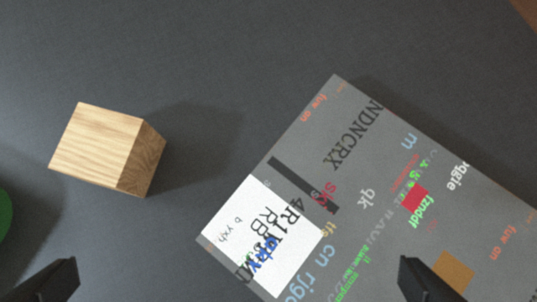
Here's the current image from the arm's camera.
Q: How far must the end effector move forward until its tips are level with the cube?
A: Still 11.6 cm.
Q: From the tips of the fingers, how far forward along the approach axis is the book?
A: Looks like 11.3 cm.
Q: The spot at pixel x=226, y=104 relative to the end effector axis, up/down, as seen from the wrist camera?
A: It's 2.1 cm up.
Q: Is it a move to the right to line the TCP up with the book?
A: Yes
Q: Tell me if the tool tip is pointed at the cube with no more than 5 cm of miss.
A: No
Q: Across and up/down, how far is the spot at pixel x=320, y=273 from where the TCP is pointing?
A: Translate 4.0 cm to the right and 7.1 cm down.
